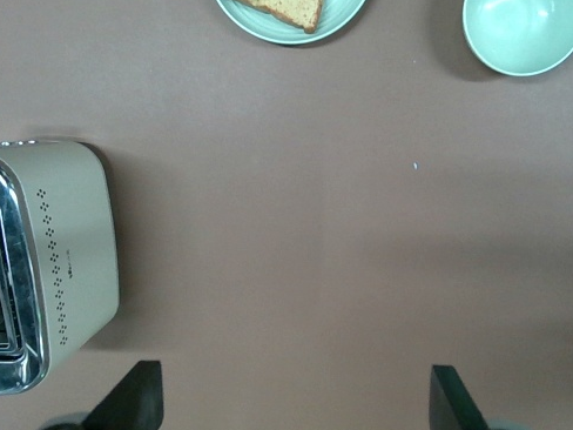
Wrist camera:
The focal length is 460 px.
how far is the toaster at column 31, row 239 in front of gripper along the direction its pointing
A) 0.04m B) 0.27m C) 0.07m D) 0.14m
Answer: B
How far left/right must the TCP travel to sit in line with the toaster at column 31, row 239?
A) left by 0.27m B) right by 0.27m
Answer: A
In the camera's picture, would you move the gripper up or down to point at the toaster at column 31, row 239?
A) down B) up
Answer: B
